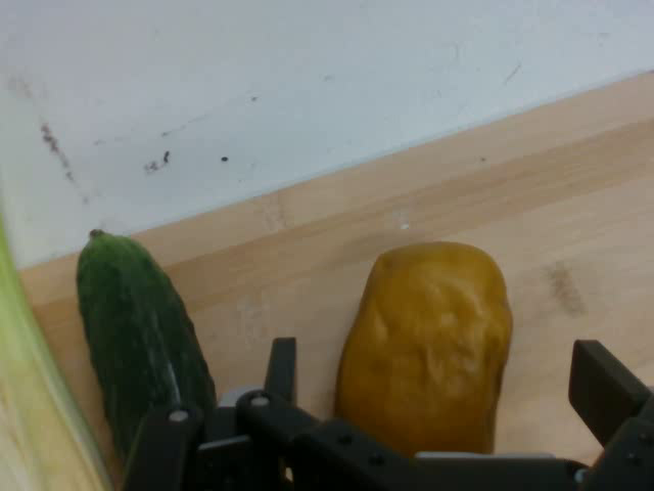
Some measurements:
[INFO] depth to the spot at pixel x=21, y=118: 32.7 cm
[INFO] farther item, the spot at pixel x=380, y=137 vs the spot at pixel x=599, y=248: the spot at pixel x=380, y=137
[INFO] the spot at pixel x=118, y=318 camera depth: 22.9 cm
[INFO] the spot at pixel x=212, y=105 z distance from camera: 31.4 cm
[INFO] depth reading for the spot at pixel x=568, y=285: 25.0 cm
